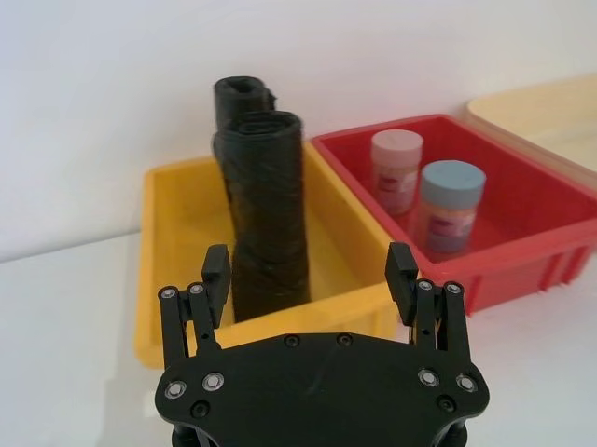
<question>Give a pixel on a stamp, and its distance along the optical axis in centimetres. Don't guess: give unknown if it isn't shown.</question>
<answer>unknown</answer>
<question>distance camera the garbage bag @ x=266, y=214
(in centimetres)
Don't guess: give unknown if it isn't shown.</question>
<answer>Somewhere near 23.1 cm.</answer>
